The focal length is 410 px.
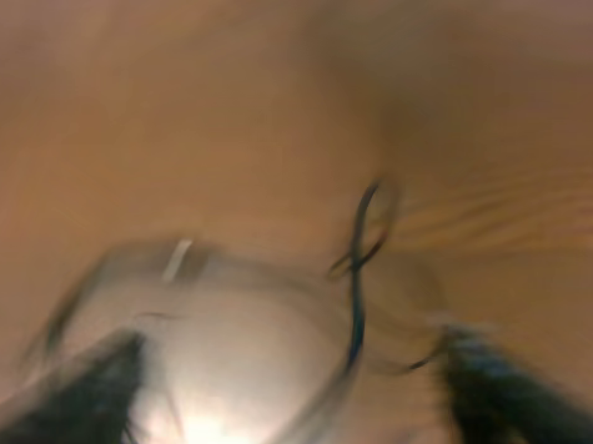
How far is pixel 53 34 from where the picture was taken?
458 mm

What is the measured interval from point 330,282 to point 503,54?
1.127 feet

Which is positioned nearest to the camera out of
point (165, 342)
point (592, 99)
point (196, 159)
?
point (165, 342)

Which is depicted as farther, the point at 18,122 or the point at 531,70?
the point at 531,70

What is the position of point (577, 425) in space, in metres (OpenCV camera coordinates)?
(0.039, 0.029, 0.057)

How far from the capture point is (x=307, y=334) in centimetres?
42.2

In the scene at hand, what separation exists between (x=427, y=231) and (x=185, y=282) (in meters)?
0.267

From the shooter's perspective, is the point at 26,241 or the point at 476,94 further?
the point at 476,94

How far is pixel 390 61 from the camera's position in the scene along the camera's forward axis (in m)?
0.477

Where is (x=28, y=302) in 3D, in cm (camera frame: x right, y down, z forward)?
(-28.0, 8.4, 41.1)

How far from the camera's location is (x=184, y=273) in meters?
0.425

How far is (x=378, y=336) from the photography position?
16.77 inches

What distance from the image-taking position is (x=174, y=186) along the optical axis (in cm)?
43.9

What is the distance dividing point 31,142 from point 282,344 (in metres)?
0.353

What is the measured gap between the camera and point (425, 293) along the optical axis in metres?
0.436

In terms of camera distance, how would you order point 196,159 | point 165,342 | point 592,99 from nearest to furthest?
point 165,342 < point 196,159 < point 592,99

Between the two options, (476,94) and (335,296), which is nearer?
(335,296)

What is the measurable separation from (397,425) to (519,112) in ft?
1.231

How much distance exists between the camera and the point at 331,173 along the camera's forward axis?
0.451 m

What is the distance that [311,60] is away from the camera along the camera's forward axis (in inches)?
18.56

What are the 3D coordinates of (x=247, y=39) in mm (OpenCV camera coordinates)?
(-57, -214, 471)

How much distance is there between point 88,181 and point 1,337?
0.182m

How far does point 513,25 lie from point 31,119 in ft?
1.889
